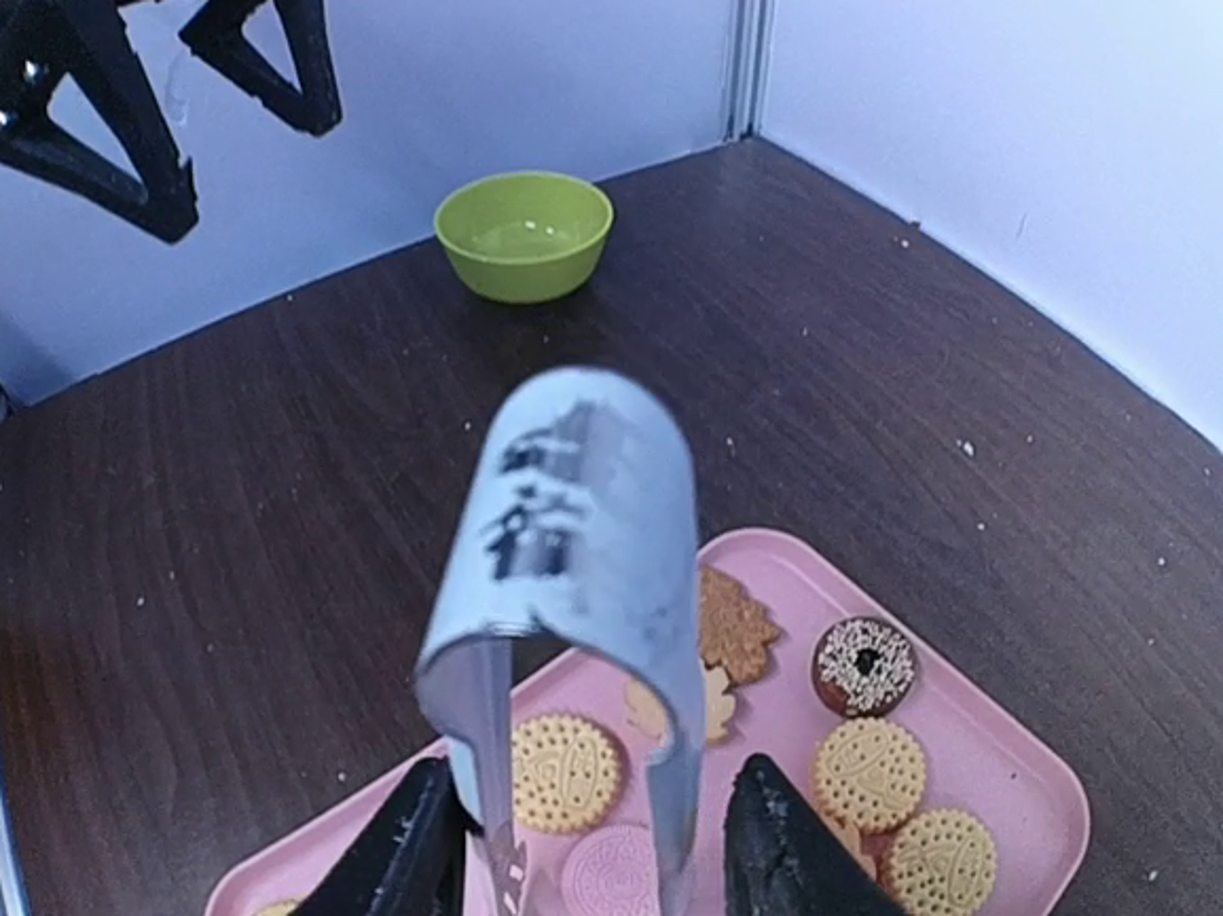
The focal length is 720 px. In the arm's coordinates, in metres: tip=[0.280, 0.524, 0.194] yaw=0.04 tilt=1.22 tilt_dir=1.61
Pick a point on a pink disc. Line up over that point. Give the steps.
Pink disc: pixel (610, 866)
Where the gripper would land: (595, 913)
Offset right in the picture ≈ 0.006 m
Offset up in the picture ≈ 0.018 m
Picture right, in the arm's axes = (cos(yaw), sin(yaw)) = (cos(0.04), sin(0.04)) = (0.999, 0.040)
Picture up, in the arm's axes = (-sin(yaw), cos(yaw)) = (-0.040, 0.999)
Move = offset right × picture right + offset up × picture up = 0.006 × (0.999, 0.040) + 0.018 × (-0.040, 0.999) = (0.005, 0.018) m
Goal = tip + move = (0.280, 0.524) + (0.005, 0.018) = (0.285, 0.542) m
Distance to move = √(0.005² + 0.018²) = 0.019 m
Lined up to begin with (within 0.02 m)? 0.019 < 0.02, so yes
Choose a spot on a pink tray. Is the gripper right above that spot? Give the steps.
Pink tray: pixel (991, 768)
Where the gripper would land: (595, 913)
Offset right in the picture ≈ 0.168 m
Offset up in the picture ≈ 0.039 m
Picture right, in the arm's axes = (cos(yaw), sin(yaw)) = (cos(0.04), sin(0.04)) = (0.999, 0.040)
Picture up, in the arm's axes = (-sin(yaw), cos(yaw)) = (-0.040, 0.999)
Move = offset right × picture right + offset up × picture up = 0.168 × (0.999, 0.040) + 0.039 × (-0.040, 0.999) = (0.166, 0.046) m
Goal = tip + move = (0.280, 0.524) + (0.166, 0.046) = (0.446, 0.570) m
Distance to move = √(0.166² + 0.046²) = 0.172 m
Lined up (within 0.02 m)? 0.172 ≥ 0.02, so no
